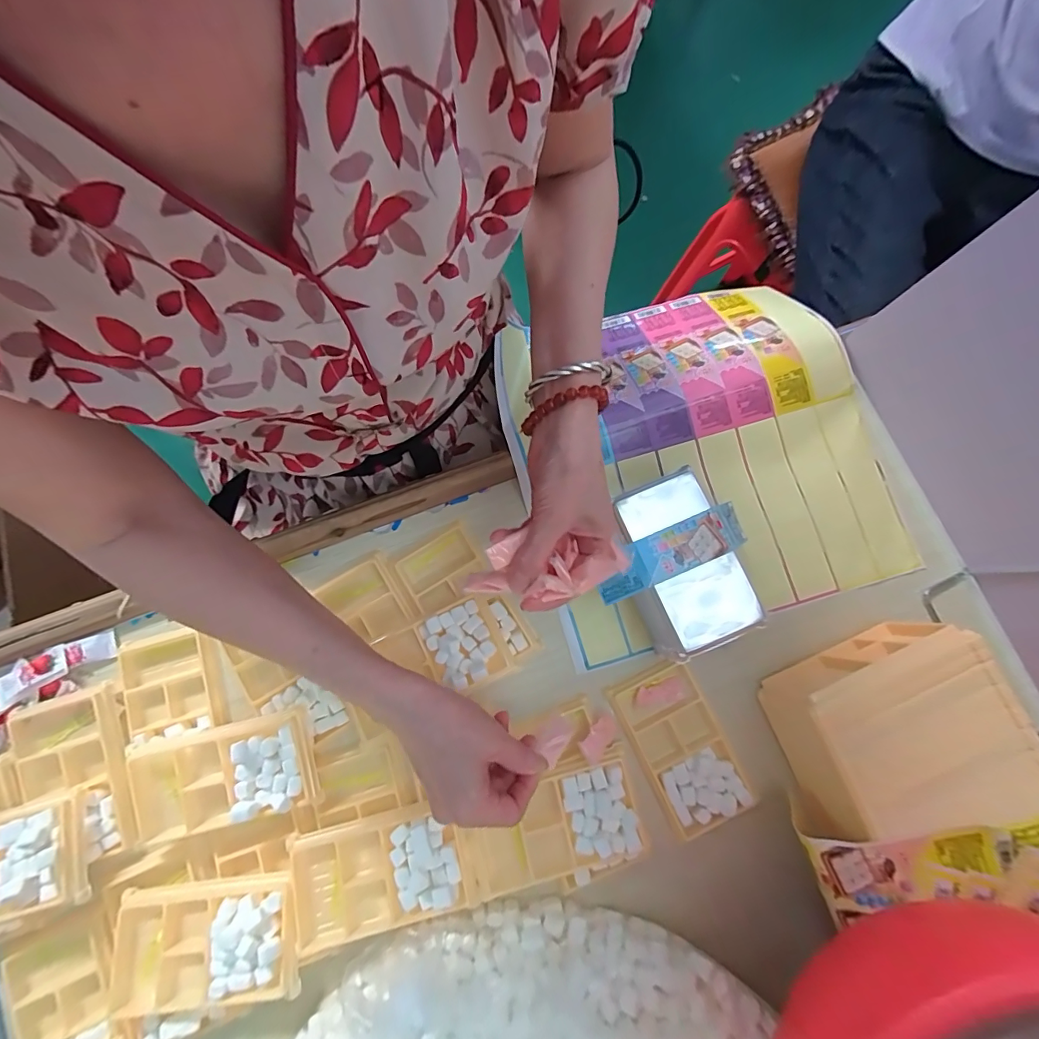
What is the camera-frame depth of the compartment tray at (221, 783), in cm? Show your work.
Edge pixels: (131, 797), (314, 757)
Real size across the view ≈ 14.9 cm
Size in pixels = √((314 - 131)² + (797 - 757)²) = 187 px
Focal length ≈ 450 px
Distance from the camera = focal length × real size / size in pixels = 450 × 14.9 / 187 = 35.9 cm
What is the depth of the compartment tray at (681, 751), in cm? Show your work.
Edge pixels: (642, 673), (720, 824)
Real size across the view ≈ 14.3 cm
Size in pixels = √((720 - 642)² + (824 - 673)²) = 170 px
Distance from the camera = focal length × real size / size in pixels = 450 × 14.3 / 170 = 37.9 cm
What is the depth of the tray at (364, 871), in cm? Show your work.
Edge pixels: (296, 935), (473, 872)
Real size across the view ≈ 14.4 cm
Size in pixels = √((473 - 296)² + (935 - 872)²) = 188 px
Distance from the camera = focal length × real size / size in pixels = 450 × 14.4 / 188 = 34.5 cm
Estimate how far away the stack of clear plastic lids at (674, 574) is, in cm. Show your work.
Edge pixels: (637, 489), (709, 649)
Real size across the view ≈ 14.8 cm
Size in pixels = √((709 - 637)² + (649 - 489)²) = 175 px
Distance from the camera = focal length × real size / size in pixels = 450 × 14.8 / 175 = 38.1 cm
